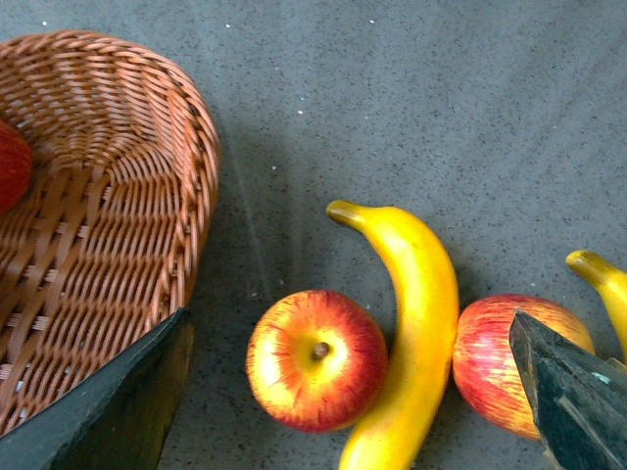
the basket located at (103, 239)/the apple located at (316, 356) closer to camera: The apple.
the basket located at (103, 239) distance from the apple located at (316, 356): 167 millimeters.
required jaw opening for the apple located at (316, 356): 68 millimeters.
